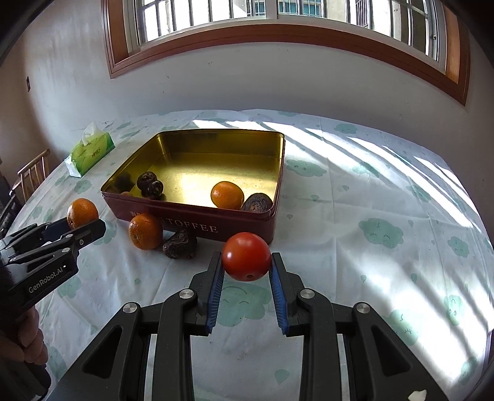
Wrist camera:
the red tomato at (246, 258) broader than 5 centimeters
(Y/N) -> N
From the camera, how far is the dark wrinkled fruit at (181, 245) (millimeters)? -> approx. 169 millimeters
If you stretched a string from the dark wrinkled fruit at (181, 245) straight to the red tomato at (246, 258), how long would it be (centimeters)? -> approx. 9.0 centimeters
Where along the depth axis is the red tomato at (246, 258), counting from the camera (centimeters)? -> approx. 10.4 centimeters
